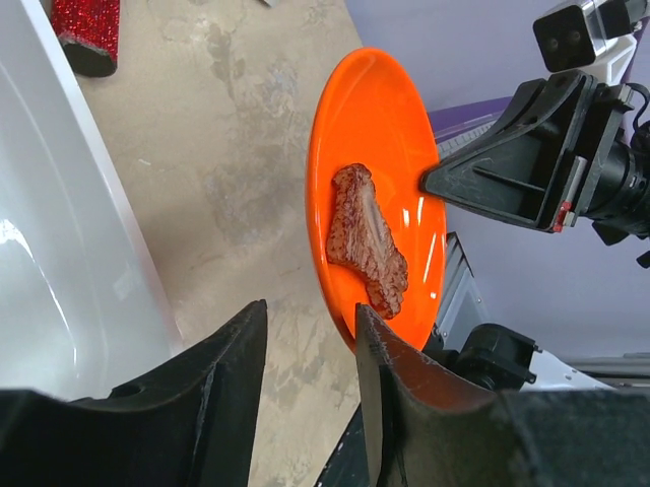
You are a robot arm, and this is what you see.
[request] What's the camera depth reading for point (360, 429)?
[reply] Estimated at 16.9 inches.
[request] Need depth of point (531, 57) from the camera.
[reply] 20.3 inches from the camera.
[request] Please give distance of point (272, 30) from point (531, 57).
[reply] Somewhere around 13.3 inches.
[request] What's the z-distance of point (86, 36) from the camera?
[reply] It's about 9.8 inches away.
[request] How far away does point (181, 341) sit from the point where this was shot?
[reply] Its depth is about 8.5 inches.
